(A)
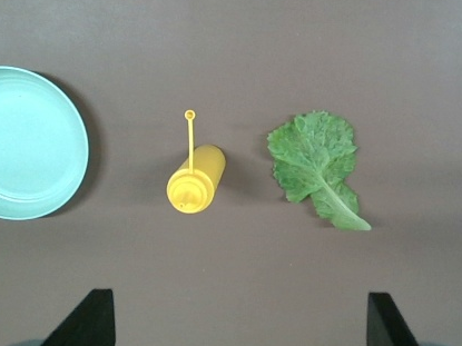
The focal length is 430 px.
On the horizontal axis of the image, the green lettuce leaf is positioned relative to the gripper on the right.
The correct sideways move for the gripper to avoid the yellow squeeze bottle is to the right.
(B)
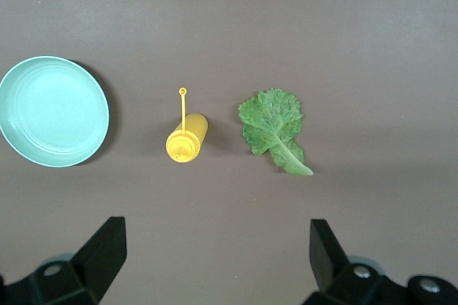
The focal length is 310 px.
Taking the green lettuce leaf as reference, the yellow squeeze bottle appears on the left side in the photo.
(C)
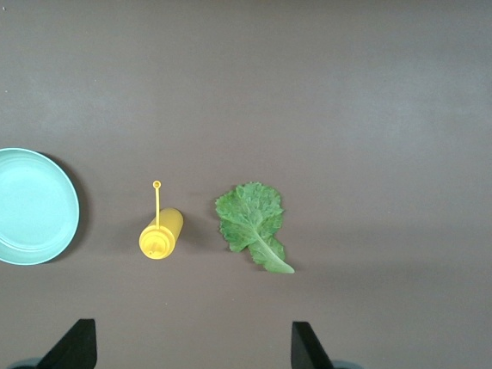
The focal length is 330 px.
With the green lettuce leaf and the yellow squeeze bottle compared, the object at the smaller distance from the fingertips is the yellow squeeze bottle.
